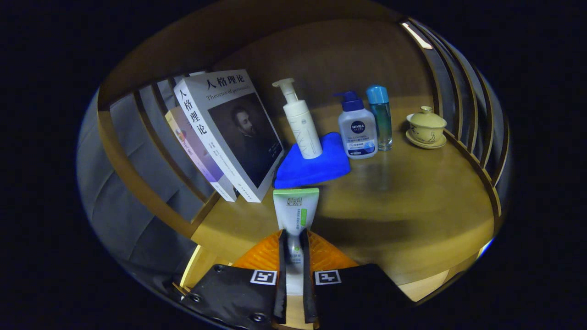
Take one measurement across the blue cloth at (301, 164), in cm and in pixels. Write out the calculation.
True size ~ 12.9 cm
Edge pixels: (276, 173), (344, 151)
Size in the image = sqrt((344 - 276)**2 + (173 - 151)**2) = 71 px
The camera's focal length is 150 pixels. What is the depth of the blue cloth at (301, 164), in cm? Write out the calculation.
Distance from the camera = focal length * true size / size in the image = 150 * 12.9 / 71 = 27.3 cm
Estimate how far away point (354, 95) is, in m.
0.19
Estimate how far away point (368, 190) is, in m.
0.20
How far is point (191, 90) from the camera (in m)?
0.14
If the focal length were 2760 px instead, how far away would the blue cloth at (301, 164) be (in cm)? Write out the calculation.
Distance from the camera = focal length * true size / size in the image = 2760 * 12.9 / 71 = 501.5 cm
